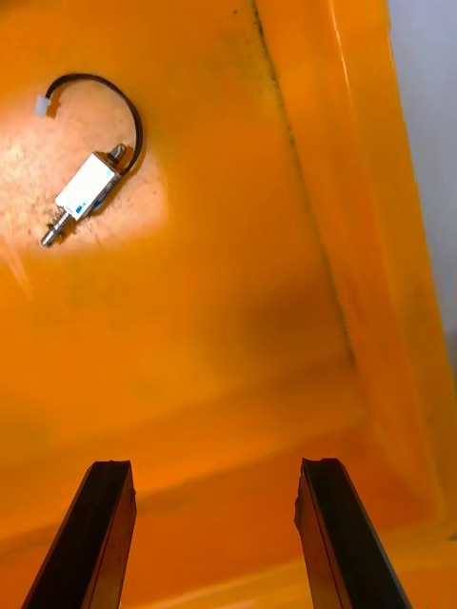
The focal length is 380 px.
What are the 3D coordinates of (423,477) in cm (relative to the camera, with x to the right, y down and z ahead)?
(9.5, 8.5, 17.2)

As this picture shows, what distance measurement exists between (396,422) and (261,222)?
0.119 metres

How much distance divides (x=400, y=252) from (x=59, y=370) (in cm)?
18.4

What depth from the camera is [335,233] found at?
17.1 cm

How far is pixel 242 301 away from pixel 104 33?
0.140 m

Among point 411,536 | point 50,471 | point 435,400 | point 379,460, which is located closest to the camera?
point 435,400

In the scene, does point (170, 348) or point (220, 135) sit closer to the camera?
point (220, 135)

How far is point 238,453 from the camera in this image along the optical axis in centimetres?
23.6

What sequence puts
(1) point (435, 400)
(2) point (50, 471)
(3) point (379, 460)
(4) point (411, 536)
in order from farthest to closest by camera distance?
(2) point (50, 471) > (3) point (379, 460) > (4) point (411, 536) > (1) point (435, 400)

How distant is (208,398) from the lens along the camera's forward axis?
0.222m

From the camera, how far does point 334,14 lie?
107 mm

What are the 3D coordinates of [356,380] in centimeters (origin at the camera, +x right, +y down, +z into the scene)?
(8.1, 5.0, 22.0)

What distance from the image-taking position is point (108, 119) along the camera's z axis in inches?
6.80

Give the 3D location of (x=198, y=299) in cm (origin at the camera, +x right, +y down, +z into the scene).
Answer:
(-1.1, 0.2, 20.2)

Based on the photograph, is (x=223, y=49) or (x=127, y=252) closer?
(x=223, y=49)

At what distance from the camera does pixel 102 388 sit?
0.217m

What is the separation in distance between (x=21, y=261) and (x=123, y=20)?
0.402 feet

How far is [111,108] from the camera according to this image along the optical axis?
0.562 feet

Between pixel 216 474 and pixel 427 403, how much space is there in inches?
5.60

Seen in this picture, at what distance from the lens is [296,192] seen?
0.611 feet

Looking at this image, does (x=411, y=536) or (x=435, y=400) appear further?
(x=411, y=536)

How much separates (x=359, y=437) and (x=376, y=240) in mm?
148

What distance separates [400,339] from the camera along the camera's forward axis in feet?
0.465
